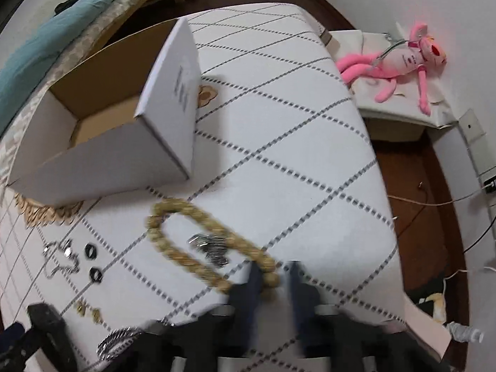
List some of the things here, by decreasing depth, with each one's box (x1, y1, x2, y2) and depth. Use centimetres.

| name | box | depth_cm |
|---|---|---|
| pink plush toy | [336, 23, 447, 116] | 38.2 |
| black ring | [84, 243, 97, 260] | 13.1 |
| black ring | [89, 267, 103, 283] | 12.6 |

